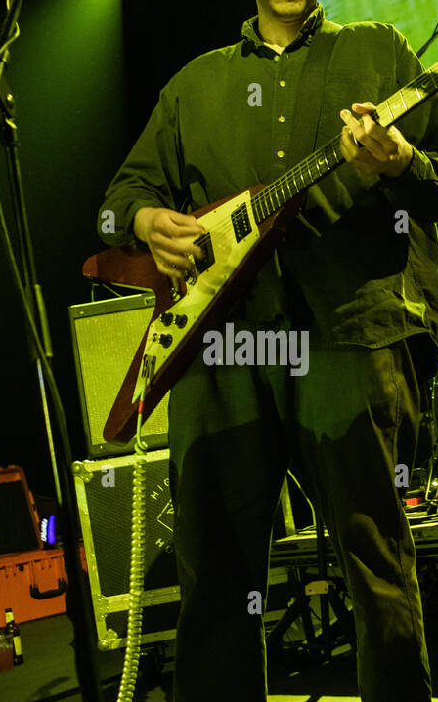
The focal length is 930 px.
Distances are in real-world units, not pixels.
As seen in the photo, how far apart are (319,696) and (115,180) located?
1965mm

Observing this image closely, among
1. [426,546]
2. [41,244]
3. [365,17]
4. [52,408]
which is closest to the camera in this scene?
[52,408]

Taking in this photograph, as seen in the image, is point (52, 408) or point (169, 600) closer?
point (52, 408)

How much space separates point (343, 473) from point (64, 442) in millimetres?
636

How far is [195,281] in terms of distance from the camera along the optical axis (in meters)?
2.03

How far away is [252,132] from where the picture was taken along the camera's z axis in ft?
7.03

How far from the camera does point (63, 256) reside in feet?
23.7

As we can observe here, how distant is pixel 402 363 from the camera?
1930 mm

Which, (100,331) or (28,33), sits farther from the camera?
(28,33)

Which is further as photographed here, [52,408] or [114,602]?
[114,602]

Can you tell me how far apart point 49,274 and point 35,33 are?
1.82m

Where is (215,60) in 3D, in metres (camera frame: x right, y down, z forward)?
(-0.01, -0.69, 2.26)

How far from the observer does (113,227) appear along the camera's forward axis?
2.16 metres

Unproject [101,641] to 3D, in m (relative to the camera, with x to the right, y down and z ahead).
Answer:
(-0.47, 1.15, 3.66)

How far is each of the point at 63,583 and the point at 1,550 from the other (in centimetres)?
84

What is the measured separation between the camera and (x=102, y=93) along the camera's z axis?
7.40 metres

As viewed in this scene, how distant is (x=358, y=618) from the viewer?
1.81 metres

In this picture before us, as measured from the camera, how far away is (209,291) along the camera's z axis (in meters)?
2.00

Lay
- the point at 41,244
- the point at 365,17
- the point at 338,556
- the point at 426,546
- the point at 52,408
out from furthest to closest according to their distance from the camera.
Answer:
the point at 41,244 > the point at 365,17 > the point at 426,546 > the point at 338,556 > the point at 52,408

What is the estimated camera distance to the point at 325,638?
3783mm

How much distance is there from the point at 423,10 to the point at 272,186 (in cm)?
410

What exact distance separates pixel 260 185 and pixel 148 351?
0.43 metres

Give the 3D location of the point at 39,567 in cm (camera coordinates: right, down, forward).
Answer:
(-121, 147, 630)
